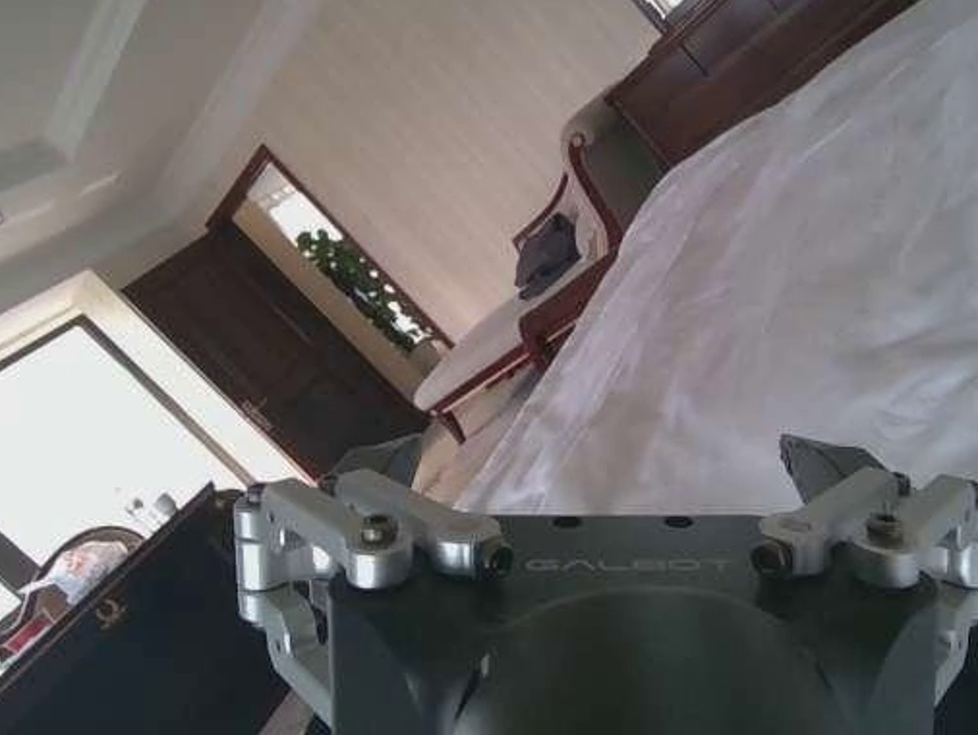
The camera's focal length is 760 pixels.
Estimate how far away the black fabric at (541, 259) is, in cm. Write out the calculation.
Physical span ~ 39.1 cm
Opposite edges: (517, 285), (573, 228)
Apparent span = sqrt((573 - 517)**2 + (285 - 228)**2) = 80 px
Depth = focal length * physical span / apparent span = 760 * 39.1 / 80 = 371.4 cm
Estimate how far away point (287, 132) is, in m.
4.564
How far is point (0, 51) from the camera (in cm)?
295.1
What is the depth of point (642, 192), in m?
3.416
